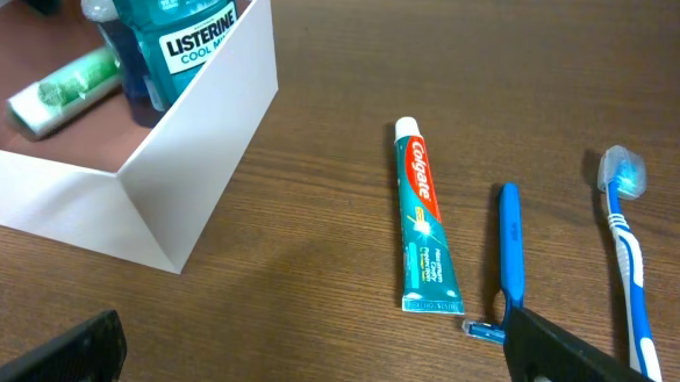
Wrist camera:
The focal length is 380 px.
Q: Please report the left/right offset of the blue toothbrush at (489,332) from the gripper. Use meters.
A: Right: 0.096 m
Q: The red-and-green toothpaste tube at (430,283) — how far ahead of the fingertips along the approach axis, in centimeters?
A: 9.9 cm
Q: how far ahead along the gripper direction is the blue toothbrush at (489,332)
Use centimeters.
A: 7.6 cm
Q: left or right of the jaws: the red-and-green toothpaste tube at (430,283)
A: Right
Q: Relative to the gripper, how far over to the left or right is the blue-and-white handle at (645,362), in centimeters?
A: Right: 16.7 cm
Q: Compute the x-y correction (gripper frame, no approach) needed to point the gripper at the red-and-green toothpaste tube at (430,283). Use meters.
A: Right: 0.070 m and down: 0.062 m
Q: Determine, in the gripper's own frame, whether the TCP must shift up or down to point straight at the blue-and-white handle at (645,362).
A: Down
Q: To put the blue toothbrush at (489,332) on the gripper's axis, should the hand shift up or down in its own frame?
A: Down
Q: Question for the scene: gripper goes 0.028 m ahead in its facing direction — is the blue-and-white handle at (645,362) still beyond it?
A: Yes
